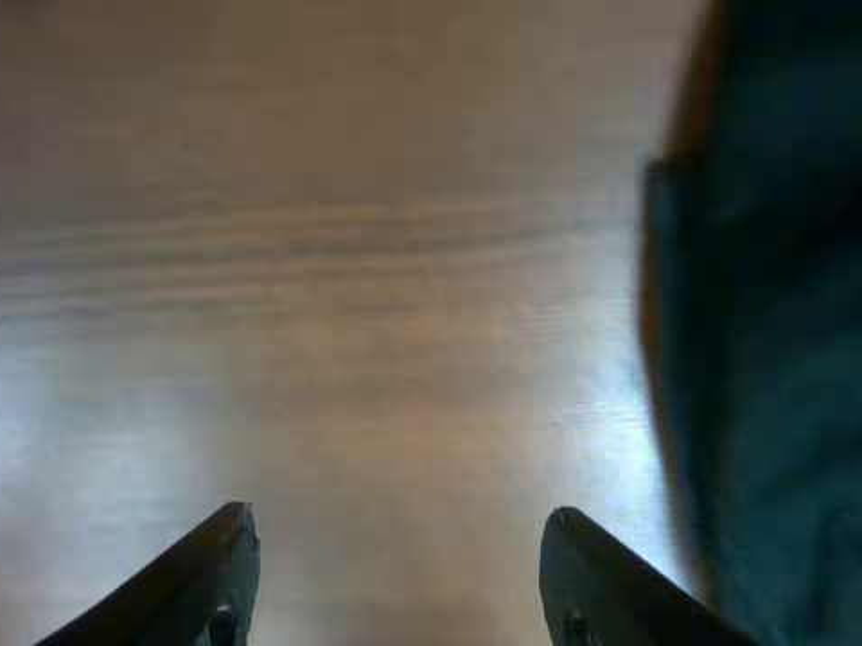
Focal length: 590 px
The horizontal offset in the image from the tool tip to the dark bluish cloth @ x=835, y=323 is 13.2 cm right.
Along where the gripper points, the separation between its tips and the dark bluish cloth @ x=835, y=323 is 8.9 cm.
